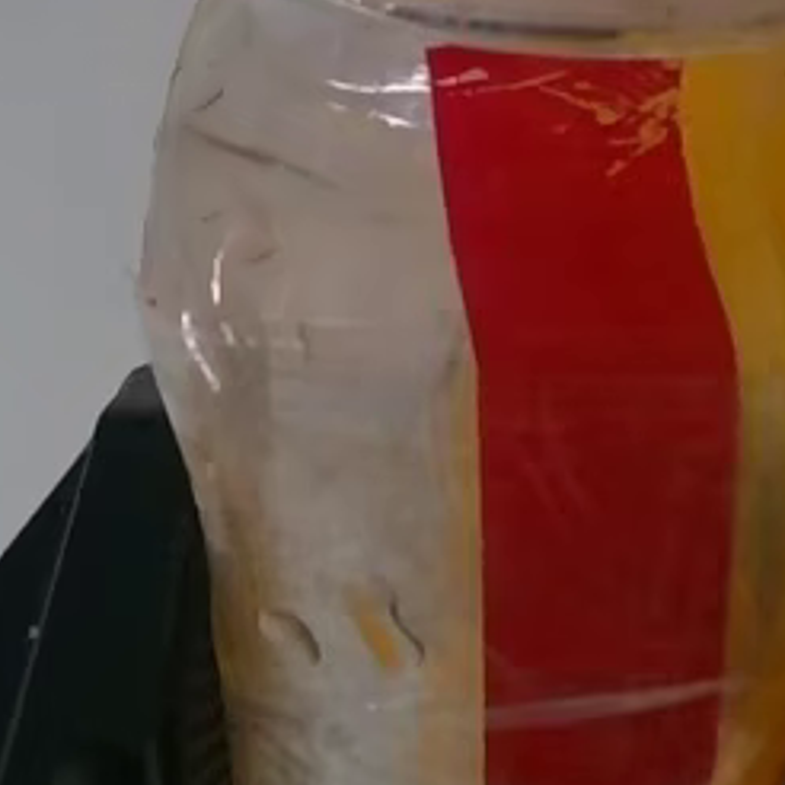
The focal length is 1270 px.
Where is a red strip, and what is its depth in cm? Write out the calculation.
Pixel: (598, 323)
Endpoints: (482, 538), (731, 526)
Apparent size = sqrt((731 - 482)**2 + (538 - 526)**2) = 249 px
True size ~ 1.2 cm
Distance from the camera = focal length * true size / apparent size = 1270 * 1.2 / 249 = 6.1 cm
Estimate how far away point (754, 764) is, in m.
0.069
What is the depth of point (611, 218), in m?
0.062
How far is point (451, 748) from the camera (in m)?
0.069
